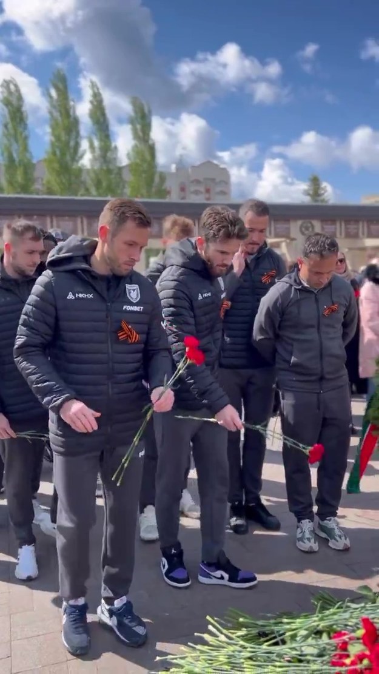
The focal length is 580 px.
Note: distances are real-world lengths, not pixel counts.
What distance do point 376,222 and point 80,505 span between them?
1632 cm

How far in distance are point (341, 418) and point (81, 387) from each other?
1.79 meters

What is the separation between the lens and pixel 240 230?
286 centimetres

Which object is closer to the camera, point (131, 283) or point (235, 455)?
point (131, 283)

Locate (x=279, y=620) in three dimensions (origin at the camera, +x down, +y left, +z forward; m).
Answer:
(1.02, -0.32, 2.09)

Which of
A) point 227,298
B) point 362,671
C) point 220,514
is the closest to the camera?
point 362,671

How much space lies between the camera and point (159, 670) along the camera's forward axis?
243 centimetres

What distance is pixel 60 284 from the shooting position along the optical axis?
249cm

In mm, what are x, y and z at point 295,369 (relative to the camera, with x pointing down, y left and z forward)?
(199, -645, 3525)

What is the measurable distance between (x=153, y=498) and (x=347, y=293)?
6.12ft

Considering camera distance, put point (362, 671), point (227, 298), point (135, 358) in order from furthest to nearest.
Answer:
point (227, 298) > point (135, 358) > point (362, 671)

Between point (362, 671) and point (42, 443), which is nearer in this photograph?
point (362, 671)

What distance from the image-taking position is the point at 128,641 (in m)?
2.62

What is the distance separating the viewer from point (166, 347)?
8.98 ft

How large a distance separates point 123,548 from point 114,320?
3.54 ft

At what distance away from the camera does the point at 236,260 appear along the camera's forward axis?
3.74 metres

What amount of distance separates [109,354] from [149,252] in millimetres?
13475

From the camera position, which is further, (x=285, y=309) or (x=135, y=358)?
(x=285, y=309)

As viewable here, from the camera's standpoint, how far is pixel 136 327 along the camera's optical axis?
259 cm

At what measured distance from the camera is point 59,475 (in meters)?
2.57

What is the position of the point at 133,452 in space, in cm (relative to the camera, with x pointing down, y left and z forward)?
(53, 26, 266)

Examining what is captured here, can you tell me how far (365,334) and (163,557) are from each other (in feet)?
10.2

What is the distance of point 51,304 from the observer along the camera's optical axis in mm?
2477
